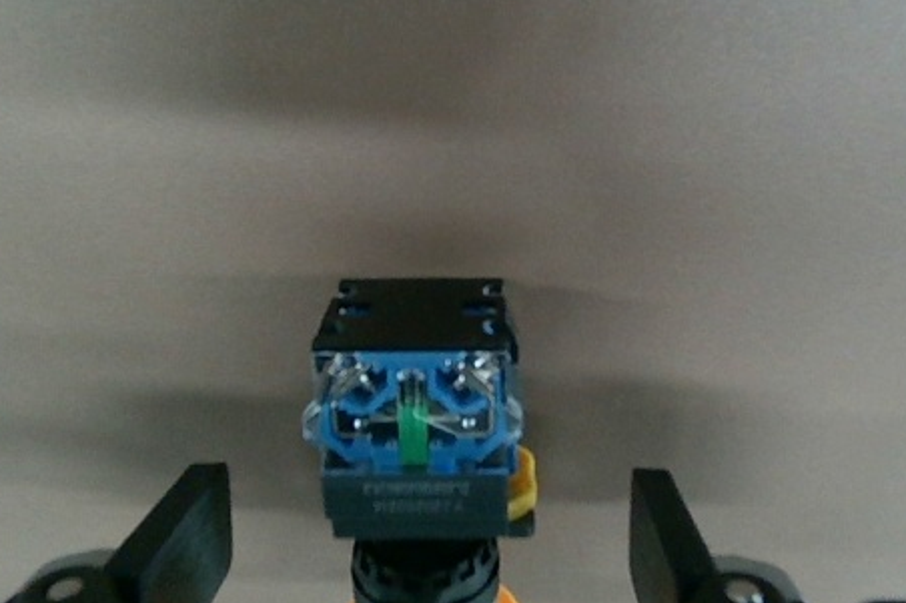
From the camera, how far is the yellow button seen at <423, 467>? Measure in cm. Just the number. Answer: 13.3
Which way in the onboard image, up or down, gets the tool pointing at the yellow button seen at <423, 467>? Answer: up
